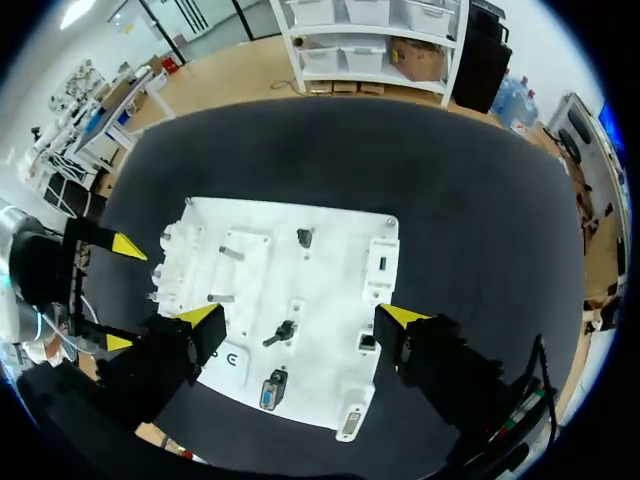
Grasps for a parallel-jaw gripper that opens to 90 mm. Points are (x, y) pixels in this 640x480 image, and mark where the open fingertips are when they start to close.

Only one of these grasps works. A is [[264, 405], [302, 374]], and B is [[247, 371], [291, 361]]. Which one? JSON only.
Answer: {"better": "A", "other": "slips"}

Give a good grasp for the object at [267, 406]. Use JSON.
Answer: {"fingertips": [[261, 382], [296, 390]]}

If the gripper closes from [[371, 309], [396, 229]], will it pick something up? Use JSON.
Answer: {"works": true}

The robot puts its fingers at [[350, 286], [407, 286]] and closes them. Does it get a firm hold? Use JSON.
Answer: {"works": true}

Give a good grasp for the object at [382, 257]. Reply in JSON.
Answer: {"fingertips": [[355, 263], [404, 270]]}

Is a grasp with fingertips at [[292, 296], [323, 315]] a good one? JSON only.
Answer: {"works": false, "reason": "misses"}

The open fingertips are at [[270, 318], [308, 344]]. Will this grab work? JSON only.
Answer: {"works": true}

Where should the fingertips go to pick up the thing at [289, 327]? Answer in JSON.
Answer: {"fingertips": [[272, 322], [301, 345]]}

